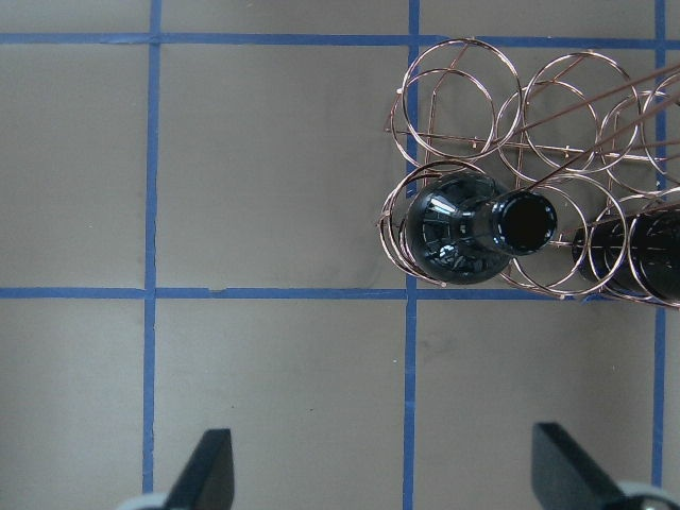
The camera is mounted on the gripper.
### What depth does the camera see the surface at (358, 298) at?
46 centimetres or so.

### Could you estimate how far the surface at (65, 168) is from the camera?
The depth is 46 centimetres.

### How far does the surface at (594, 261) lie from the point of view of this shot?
I'd say 43 centimetres.

